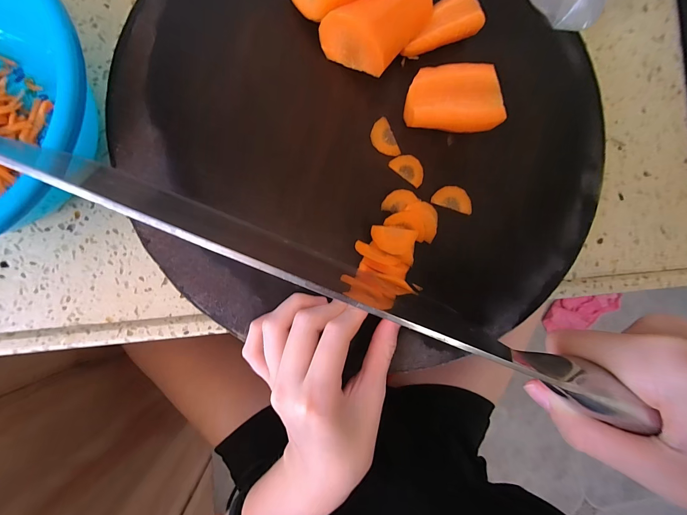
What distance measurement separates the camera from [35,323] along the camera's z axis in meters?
0.215

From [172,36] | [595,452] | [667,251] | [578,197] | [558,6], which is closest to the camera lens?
[595,452]

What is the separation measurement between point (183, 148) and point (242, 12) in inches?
3.97

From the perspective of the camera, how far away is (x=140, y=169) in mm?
185

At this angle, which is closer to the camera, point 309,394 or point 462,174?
point 309,394

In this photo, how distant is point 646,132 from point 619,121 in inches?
1.18

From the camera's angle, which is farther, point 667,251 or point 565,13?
point 667,251

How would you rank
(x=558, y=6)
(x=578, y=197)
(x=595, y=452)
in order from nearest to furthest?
(x=595, y=452)
(x=558, y=6)
(x=578, y=197)

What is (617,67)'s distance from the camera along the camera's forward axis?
28.0 centimetres

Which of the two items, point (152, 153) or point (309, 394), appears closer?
point (309, 394)

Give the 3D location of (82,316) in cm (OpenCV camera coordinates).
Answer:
(-19.0, 4.3, 22.0)

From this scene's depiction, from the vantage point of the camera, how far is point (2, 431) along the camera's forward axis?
0.997 feet

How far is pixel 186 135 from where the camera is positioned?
0.628ft

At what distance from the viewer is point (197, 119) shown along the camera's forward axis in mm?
192

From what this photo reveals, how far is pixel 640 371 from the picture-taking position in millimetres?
108

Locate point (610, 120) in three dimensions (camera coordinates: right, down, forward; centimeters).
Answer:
(24.7, -12.7, 27.9)

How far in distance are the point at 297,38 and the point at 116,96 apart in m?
0.121

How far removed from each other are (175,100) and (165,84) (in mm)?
12

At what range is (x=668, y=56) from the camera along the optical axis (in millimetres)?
288

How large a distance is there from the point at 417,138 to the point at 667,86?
281mm

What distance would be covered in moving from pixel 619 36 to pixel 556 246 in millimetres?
235

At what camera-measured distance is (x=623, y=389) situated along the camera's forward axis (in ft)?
0.377

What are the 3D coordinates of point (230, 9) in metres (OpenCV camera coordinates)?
(-0.075, -0.164, 0.199)
